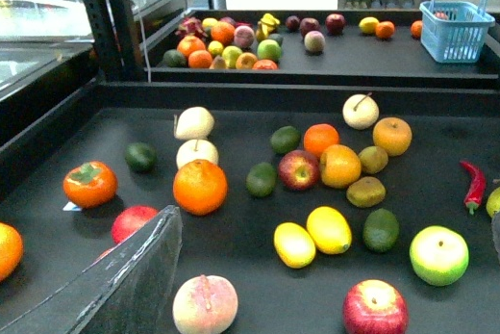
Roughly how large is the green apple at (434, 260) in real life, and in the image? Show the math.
Actual size ~ 8.9 cm
Edge pixels: (422, 279), (455, 231)
Size in pixels = sqrt((455 - 422)**2 + (279 - 231)**2) = 58 px
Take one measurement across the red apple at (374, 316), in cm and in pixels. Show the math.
Actual size ~ 8.0 cm
Edge pixels: (343, 316), (408, 316)
Size in pixels = 408 - 343 = 65 px
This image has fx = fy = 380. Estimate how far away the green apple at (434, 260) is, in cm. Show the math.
Depth = focal length * actual size / size in pixels = 380 * 8.9 / 58 = 58.3 cm
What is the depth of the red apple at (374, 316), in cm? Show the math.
Depth = focal length * actual size / size in pixels = 380 * 8.0 / 65 = 46.8 cm
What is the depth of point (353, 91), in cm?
103.2
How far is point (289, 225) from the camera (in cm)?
62.9
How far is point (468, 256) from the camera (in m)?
0.618
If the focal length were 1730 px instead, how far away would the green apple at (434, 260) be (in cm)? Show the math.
Depth = focal length * actual size / size in pixels = 1730 * 8.9 / 58 = 265.5 cm
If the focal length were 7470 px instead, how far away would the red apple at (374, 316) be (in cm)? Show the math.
Depth = focal length * actual size / size in pixels = 7470 * 8.0 / 65 = 919.4 cm
